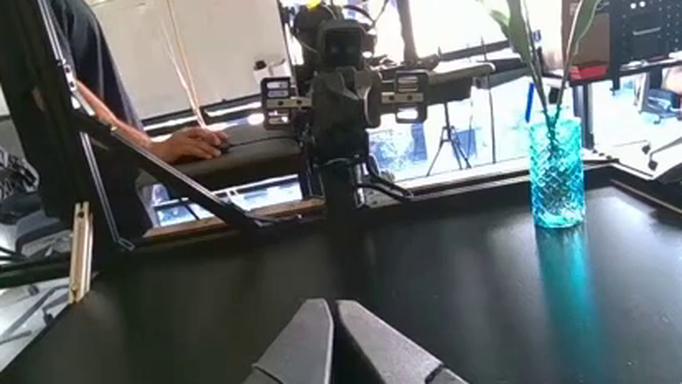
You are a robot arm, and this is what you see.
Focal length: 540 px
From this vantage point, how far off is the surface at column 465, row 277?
55 centimetres
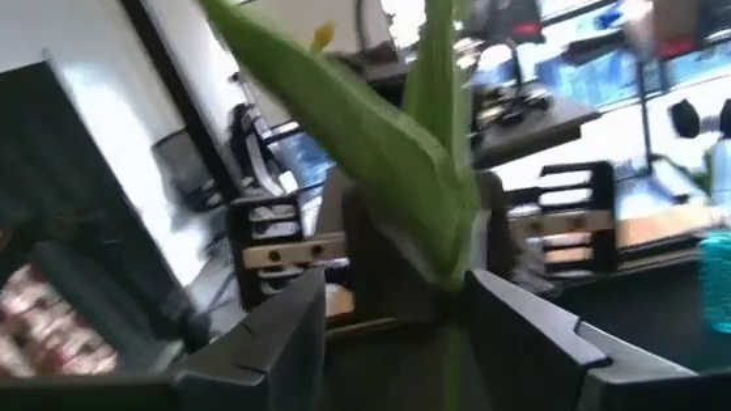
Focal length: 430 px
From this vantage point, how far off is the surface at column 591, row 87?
317 centimetres
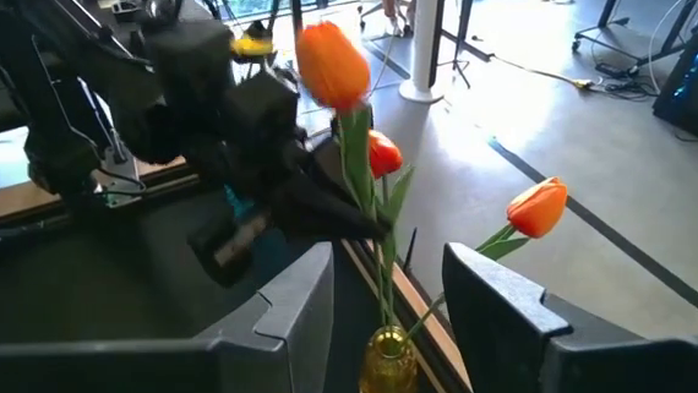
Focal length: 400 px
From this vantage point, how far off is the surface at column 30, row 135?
56 centimetres
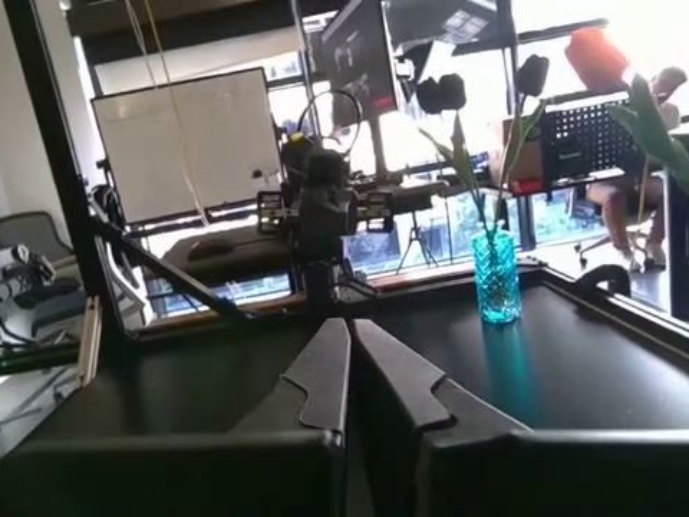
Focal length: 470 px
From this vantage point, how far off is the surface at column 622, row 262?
330 centimetres
